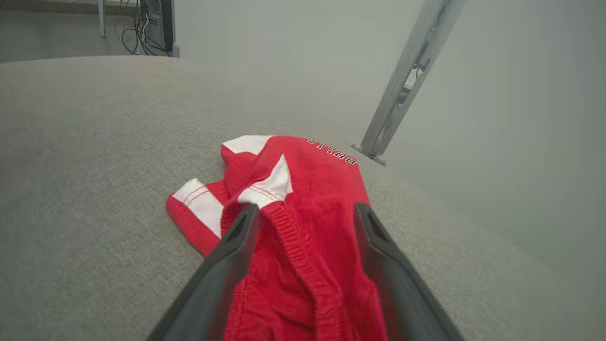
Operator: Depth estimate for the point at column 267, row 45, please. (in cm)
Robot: 74.1 centimetres
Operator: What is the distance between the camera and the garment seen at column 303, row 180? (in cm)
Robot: 19.6 centimetres
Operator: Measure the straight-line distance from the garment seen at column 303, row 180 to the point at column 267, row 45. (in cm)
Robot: 69.0 centimetres
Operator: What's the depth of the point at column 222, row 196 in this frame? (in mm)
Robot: 188 millimetres
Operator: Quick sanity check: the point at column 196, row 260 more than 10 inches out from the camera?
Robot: No
